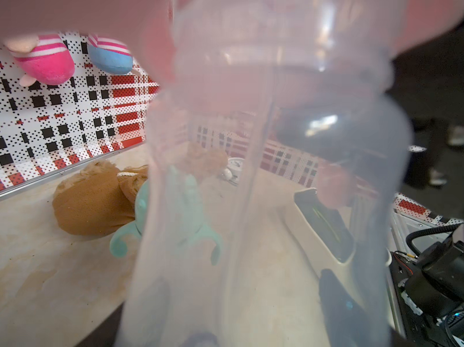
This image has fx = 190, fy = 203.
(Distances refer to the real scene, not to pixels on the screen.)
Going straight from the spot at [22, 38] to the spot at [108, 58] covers 14.5cm.
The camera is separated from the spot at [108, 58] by 42.7cm.
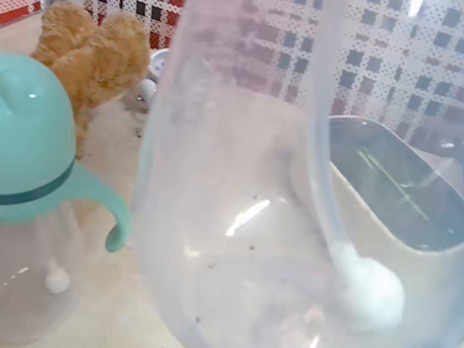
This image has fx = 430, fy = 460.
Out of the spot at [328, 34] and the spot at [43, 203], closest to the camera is the spot at [328, 34].
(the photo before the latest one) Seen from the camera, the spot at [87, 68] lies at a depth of 48.7cm.
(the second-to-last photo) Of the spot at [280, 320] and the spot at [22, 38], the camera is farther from the spot at [22, 38].
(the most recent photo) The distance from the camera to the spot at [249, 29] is 7.6cm.
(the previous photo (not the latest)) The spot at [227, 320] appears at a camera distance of 6.5cm.
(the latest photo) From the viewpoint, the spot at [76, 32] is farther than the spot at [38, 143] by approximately 24.6cm.
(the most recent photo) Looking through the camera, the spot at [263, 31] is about 7.5cm away.
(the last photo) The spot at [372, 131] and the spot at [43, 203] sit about 20.6cm from each other.
